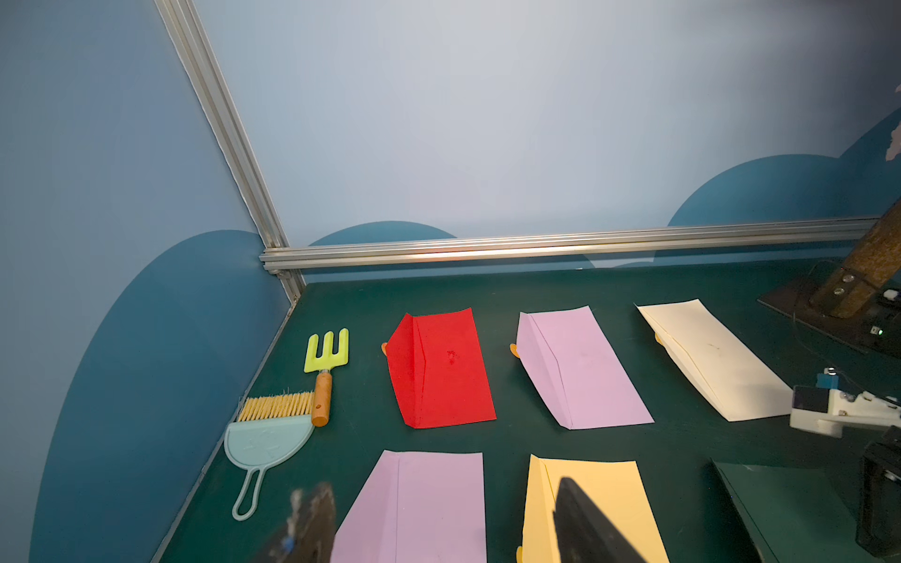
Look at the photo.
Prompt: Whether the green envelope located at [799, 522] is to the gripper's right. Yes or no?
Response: Yes

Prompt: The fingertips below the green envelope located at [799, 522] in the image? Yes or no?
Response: No

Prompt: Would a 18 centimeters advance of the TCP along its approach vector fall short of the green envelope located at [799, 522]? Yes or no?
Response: No

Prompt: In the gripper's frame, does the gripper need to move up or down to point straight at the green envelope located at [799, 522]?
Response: Down

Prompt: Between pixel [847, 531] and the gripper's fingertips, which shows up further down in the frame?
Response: Pixel [847, 531]

